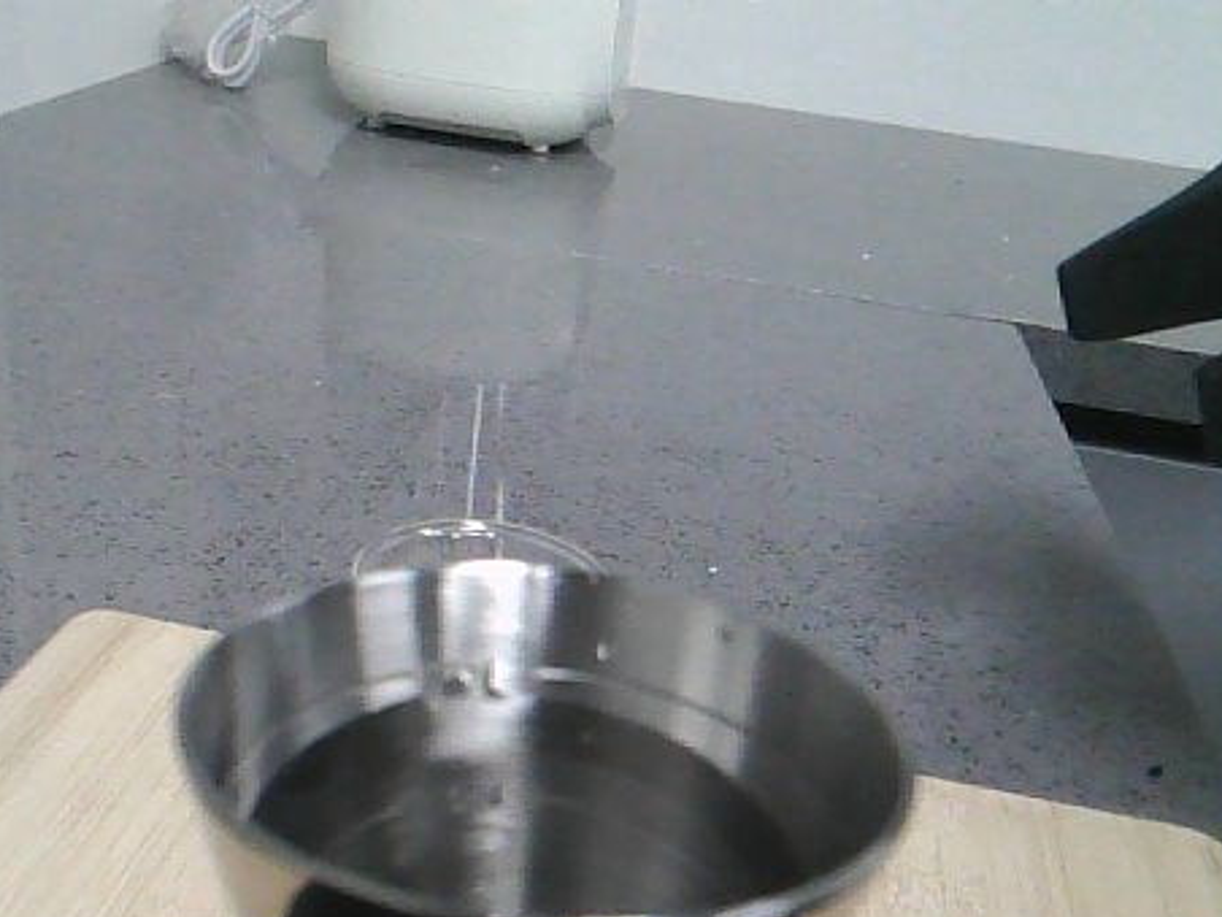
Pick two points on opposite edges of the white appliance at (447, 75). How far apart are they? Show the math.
Physical span: about 20.4 cm
Edge pixels: (333, 75), (625, 75)
Span in pixels = 625 - 333 = 292 px
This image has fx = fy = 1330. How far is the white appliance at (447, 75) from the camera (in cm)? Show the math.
Distance = focal length * physical span / span in pixels = 1330 * 20.4 / 292 = 92.9 cm
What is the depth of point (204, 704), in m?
0.094
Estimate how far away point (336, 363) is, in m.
0.550
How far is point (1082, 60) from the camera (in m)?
1.169
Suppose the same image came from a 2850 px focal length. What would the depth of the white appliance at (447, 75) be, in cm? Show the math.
Distance = focal length * physical span / span in pixels = 2850 * 20.4 / 292 = 199.1 cm
